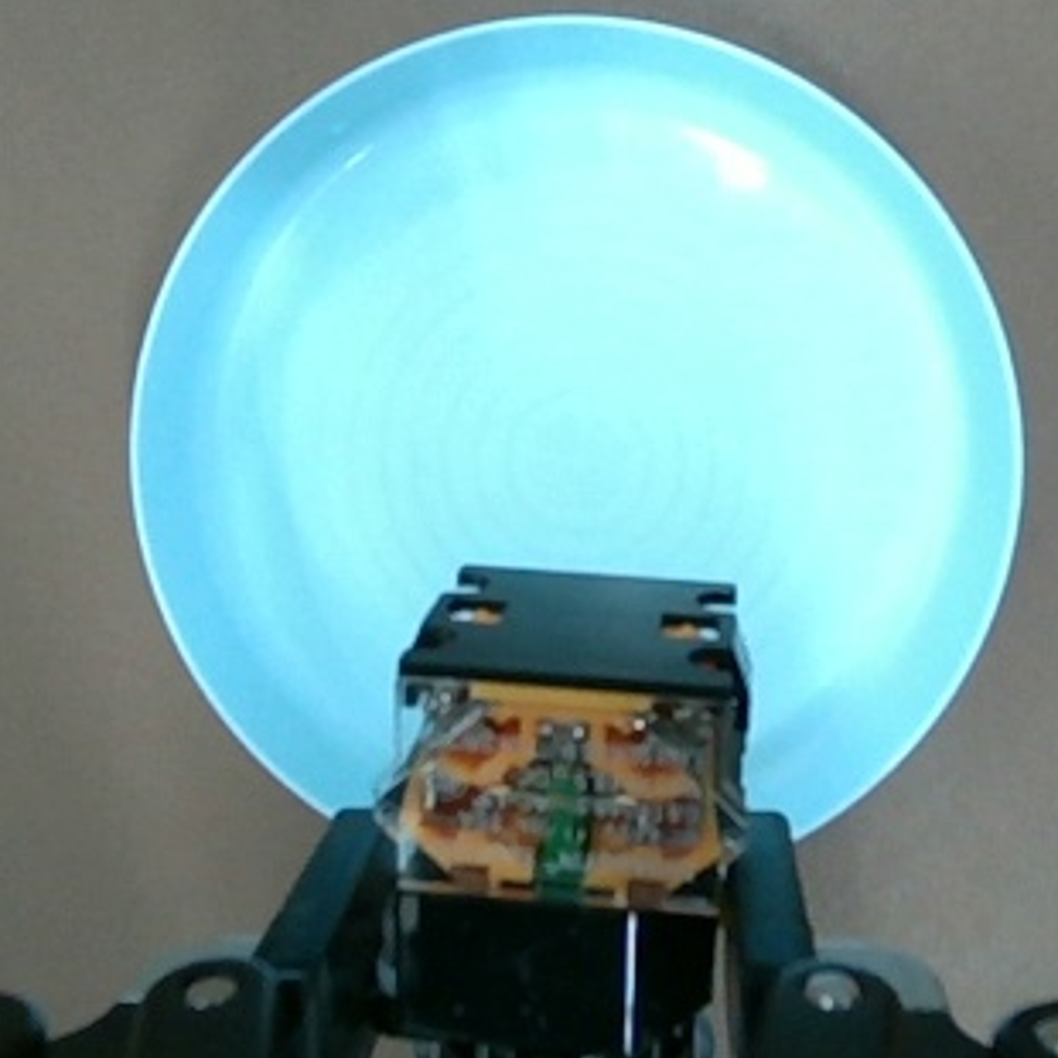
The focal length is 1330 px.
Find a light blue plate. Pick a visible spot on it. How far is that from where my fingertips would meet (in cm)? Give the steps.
Where the fingertips would meet: at (555, 931), depth: about 16.4 cm
Light blue plate: at (571, 295), depth: about 28.8 cm
Ahead = object depth - fingertip depth = 28.8 - 16.4 = 12.4 cm
Right of the fingertips: about -0.4 cm
Down from the fingertips: about -9.2 cm
Straight-line distance = sqrt(ahead^2 + right^2 + down^2) = sqrt(12.4^2 + (-0.4)^2 + (-9.2)^2) = 15.4 cm
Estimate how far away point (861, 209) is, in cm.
27.8
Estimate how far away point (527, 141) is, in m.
0.28
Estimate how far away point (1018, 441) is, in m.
0.27
